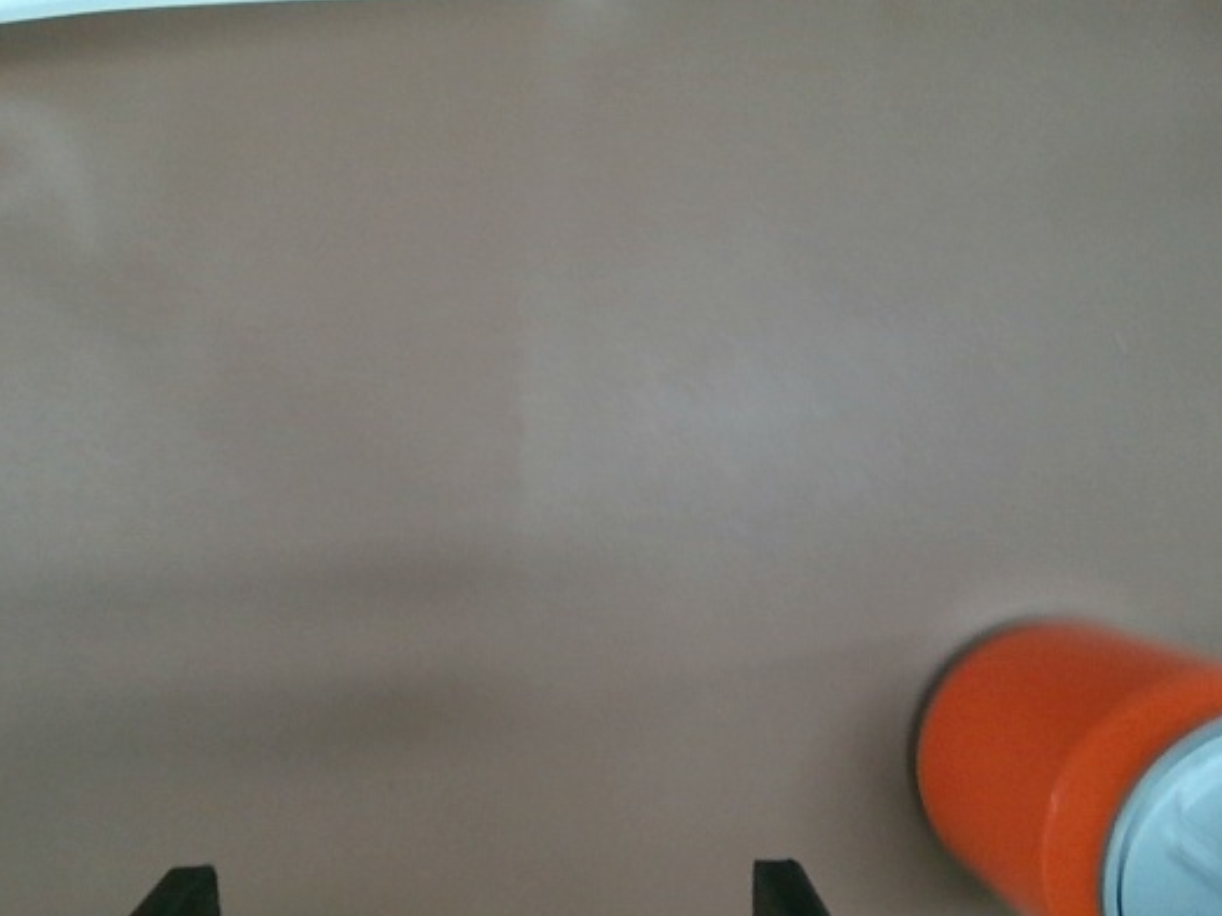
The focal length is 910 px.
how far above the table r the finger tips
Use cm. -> 44.0 cm
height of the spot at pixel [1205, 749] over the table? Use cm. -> 20.6 cm
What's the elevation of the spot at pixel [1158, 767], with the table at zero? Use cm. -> 20.2 cm
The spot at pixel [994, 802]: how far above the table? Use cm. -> 11.4 cm
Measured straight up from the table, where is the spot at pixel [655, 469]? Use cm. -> 0.0 cm
